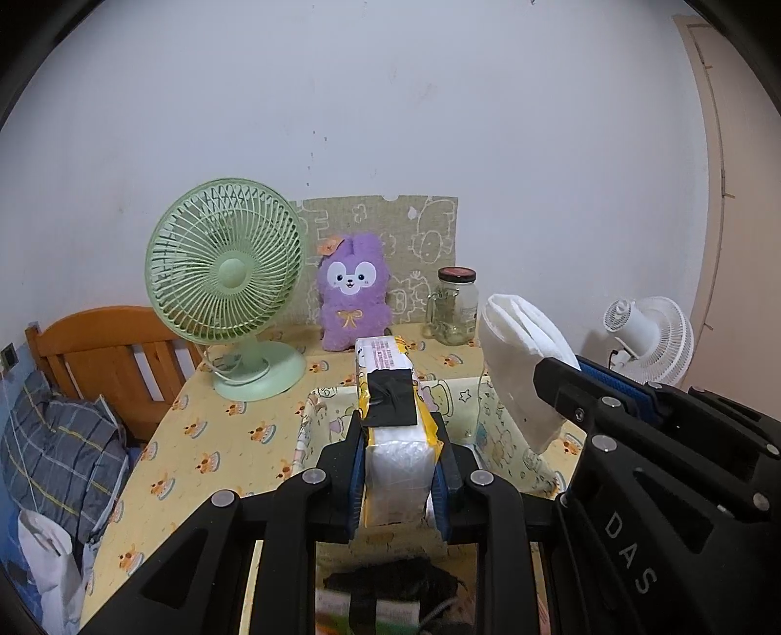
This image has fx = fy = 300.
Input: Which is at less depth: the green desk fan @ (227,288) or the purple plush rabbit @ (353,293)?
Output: the green desk fan
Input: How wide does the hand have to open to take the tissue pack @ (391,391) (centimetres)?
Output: about 2.3 cm
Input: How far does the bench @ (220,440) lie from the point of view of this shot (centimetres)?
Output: about 34.8 cm
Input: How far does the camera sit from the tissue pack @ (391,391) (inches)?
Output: about 4.3 in
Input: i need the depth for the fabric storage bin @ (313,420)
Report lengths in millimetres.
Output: about 267 mm
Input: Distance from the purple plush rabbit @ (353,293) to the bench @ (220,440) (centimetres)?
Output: about 33.1 cm
